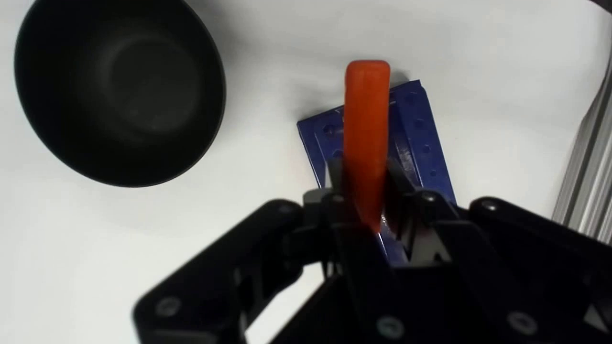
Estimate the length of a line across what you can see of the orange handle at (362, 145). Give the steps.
True size ≈ 1.8 cm
Edge pixels: (343, 145), (387, 146)
Apparent size = √((387 − 343)² + (146 − 145)²) = 44 px
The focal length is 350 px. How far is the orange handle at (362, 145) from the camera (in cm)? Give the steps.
Depth = focal length × true size / apparent size = 350 × 1.8 / 44 = 14.3 cm
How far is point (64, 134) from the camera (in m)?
0.340
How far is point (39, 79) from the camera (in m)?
0.321
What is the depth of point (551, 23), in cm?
36.7
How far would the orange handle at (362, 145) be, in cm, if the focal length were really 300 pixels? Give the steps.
Depth = focal length × true size / apparent size = 300 × 1.8 / 44 = 12.3 cm
